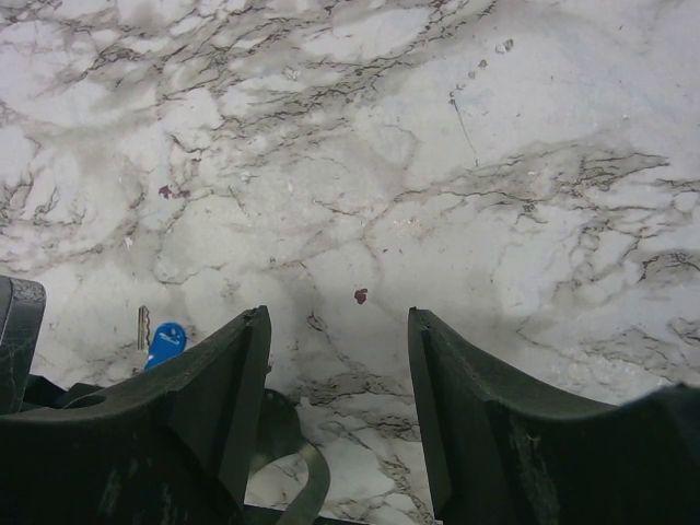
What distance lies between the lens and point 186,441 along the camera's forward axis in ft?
0.256

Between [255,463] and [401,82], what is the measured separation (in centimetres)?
25.2

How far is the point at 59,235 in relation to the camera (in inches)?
12.45

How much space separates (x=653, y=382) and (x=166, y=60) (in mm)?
346

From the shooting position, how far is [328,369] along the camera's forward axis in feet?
0.857

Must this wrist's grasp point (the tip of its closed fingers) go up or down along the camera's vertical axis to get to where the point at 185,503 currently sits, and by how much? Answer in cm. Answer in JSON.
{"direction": "down", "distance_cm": 2.5}

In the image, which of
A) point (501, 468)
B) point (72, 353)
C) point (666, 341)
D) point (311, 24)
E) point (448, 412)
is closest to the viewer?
point (501, 468)

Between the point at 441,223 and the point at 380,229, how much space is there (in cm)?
3.5

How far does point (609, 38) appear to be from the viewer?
213 millimetres

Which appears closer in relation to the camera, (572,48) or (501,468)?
(501,468)

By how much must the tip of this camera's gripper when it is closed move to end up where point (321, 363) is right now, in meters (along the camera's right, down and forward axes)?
(-0.014, 0.040, 0.114)

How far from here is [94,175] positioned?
0.305 m

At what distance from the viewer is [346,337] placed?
0.844ft

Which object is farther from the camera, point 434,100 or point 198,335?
point 198,335

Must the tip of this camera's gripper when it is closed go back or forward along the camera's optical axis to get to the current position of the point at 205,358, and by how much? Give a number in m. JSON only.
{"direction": "back", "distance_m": 0.051}

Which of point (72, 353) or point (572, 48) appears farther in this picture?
point (72, 353)

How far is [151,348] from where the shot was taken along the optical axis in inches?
11.51

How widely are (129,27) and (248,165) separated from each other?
0.136 meters

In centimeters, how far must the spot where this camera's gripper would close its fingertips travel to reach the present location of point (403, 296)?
10.4

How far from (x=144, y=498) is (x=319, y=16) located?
0.264m

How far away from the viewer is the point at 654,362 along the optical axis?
0.213 metres

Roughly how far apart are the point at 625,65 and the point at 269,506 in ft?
1.072

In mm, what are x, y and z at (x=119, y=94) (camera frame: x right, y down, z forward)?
(-163, -119, 296)

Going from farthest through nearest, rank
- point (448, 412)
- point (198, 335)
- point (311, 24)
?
1. point (198, 335)
2. point (311, 24)
3. point (448, 412)

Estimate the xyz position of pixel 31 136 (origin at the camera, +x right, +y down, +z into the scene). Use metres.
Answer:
(-0.244, -0.098, 0.320)

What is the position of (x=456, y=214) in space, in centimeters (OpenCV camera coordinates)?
(5.7, -2.8, 23.7)

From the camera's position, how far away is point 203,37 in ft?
0.907
